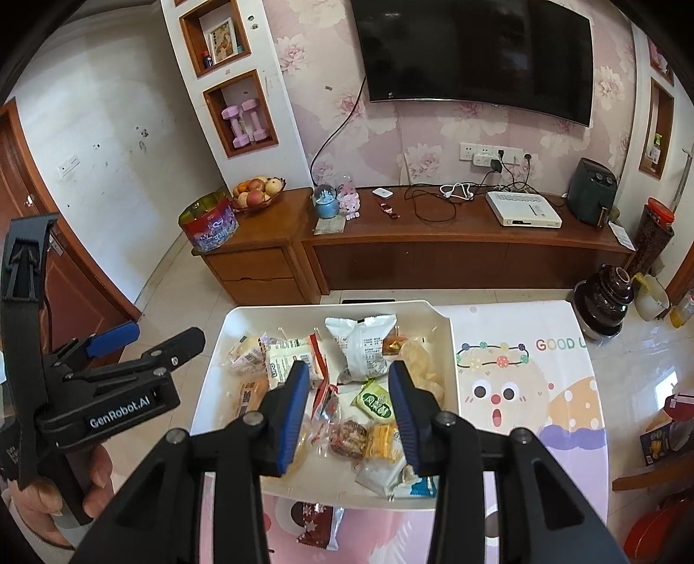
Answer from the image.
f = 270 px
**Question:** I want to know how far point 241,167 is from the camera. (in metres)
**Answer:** approx. 1.114 metres

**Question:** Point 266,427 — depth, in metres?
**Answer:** approx. 0.076 metres

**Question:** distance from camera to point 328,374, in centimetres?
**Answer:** approx. 33.2 centimetres

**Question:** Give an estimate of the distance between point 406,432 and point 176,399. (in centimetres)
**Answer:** approx. 10.3 centimetres

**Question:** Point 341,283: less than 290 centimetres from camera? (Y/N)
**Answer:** Y

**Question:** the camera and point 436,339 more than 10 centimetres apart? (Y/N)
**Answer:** Y

